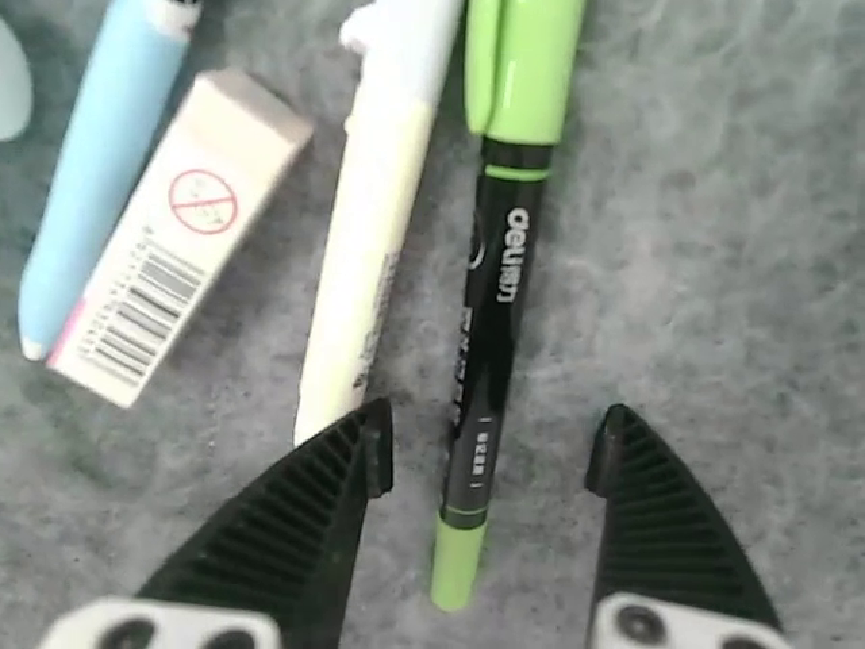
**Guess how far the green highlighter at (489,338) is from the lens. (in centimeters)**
Roughly 10.6 cm from the viewpoint.

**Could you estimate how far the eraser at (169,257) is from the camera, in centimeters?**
Roughly 9.6 cm from the viewpoint.

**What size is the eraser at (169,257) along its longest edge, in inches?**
Around 2.4 in, longest side.

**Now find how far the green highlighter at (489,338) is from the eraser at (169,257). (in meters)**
Around 0.054 m.

